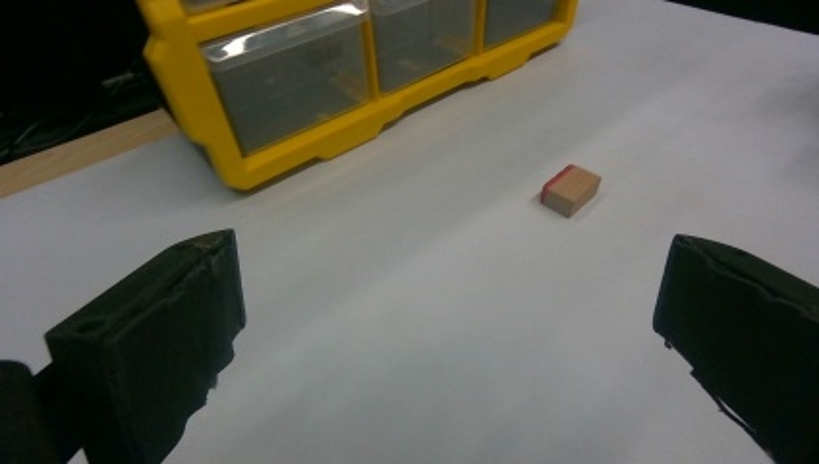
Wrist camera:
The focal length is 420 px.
the small wooden block grasp width (centimeters)	2.6
the small wooden block camera depth (centimeters)	27.7
